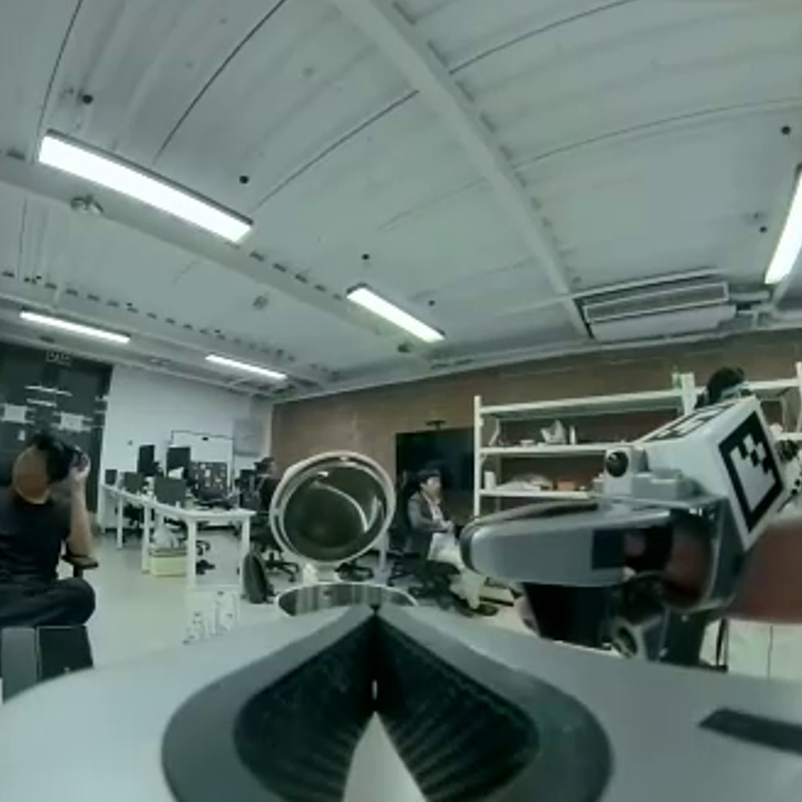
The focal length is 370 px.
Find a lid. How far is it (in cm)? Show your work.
Position in the image: (331, 509)
Endpoints: (272, 532), (390, 485)
Span in pixels = sqrt((390 - 272)^2 + (532 - 485)^2) = 127 px
Actual span: about 13.2 cm
Distance from the camera = focal length * actual span / span in pixels = 370 * 13.2 / 127 = 38.5 cm
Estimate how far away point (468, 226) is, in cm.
243.3
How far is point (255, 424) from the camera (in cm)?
494.7
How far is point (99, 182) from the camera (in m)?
1.382
